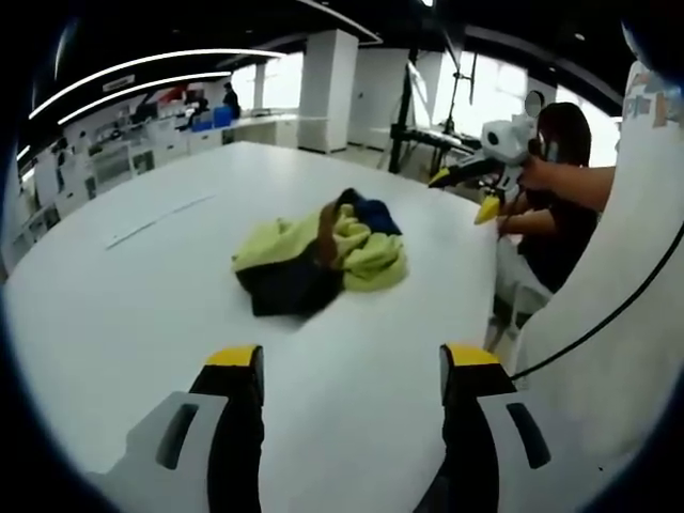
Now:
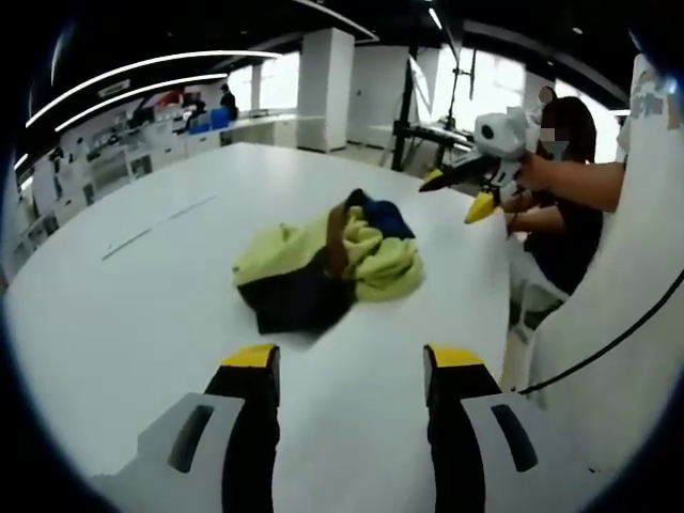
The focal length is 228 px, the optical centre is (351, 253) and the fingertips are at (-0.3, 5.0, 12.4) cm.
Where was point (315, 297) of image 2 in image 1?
[307, 284]
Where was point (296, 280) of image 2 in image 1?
[289, 268]
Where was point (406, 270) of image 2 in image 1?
[391, 263]
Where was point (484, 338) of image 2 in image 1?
[466, 329]
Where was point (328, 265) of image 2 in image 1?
[318, 256]
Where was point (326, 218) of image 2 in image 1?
[318, 214]
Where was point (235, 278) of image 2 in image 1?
[234, 265]
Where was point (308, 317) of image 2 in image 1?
[299, 302]
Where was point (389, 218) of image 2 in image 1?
[378, 216]
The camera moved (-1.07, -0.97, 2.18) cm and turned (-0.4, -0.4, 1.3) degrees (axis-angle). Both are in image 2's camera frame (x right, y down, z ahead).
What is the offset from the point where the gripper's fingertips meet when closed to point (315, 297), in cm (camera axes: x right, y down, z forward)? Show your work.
Match in image 1: (307, 284)
Lens distortion: small
With the camera's turn undone = (307, 284) rotated by (0.4, 0.4, -1.3) degrees = (309, 283)
Parallax in y = 283 - 297 = -14 px
Pixels from centre = 283 - 253 = 30 px
Depth = (focal length * move down - pixels from centre * move ahead) / parallax = (228 * (-0.97) - 30 * 2.18) / (-14) = (-221.16 - 65.4) / (-14) = -286.56 / (-14) = 20.5 cm
Right of the camera = (x - centre x) * depth / focal length = (315 - 351) * 20.5 / 228 = -3.2 cm
Down from the camera = (y - centre y) * depth / focal length = (297 - 253) * 20.5 / 228 = 4.0 cm
From the fingertips = (right, down, depth) - fingertips = (-3.2, 4.0, 20.5) - (-0.3, 5.0, 12.4) = (-2.9, -1.0, 8.1) cm
Between the fingers? no
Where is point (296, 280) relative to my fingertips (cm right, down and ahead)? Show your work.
Match in image 1: (289, 268)
Lens distortion: small
With the camera's turn undone = (289, 268) rotated by (0.4, 0.4, -1.3) degrees = (291, 268)
Parallax in y = 268 - 280 = -12 px
Pixels from centre = 268 - 253 = 15 px
Depth = (focal length * move down - pixels from centre * move ahead) / parallax = (228 * (-0.97) - 15 * 2.18) / (-12) = (-221.16 - 32.7) / (-12) = -253.86 / (-12) = 21.2 cm
Right of the camera = (x - centre x) * depth / focal length = (296 - 351) * 21.2 / 228 = -5.1 cm
Down from the camera = (y - centre y) * depth / focal length = (280 - 253) * 21.2 / 228 = 2.5 cm
From the fingertips = (right, down, depth) - fingertips = (-5.1, 2.5, 21.2) - (-0.3, 5.0, 12.4) = (-4.8, -2.5, 8.8) cm
Between the fingers? no
